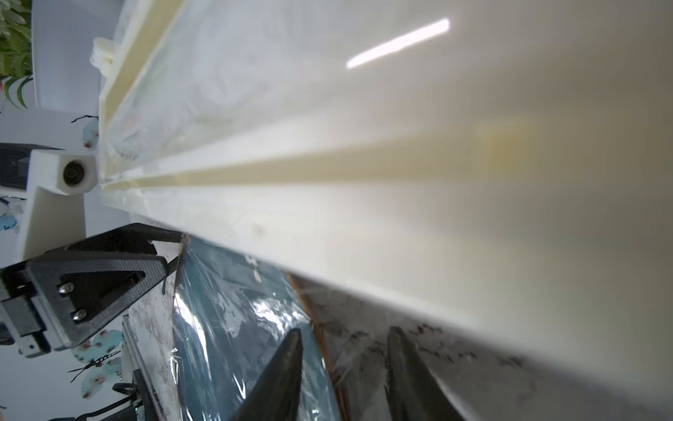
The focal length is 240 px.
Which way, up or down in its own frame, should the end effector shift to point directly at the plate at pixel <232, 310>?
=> down
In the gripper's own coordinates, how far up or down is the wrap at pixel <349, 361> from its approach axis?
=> down: 3.1 cm
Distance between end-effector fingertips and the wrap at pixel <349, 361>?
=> 3.4 cm
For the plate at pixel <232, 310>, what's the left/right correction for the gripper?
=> left: 7.4 cm
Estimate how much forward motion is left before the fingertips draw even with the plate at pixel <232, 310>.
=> 5.5 cm
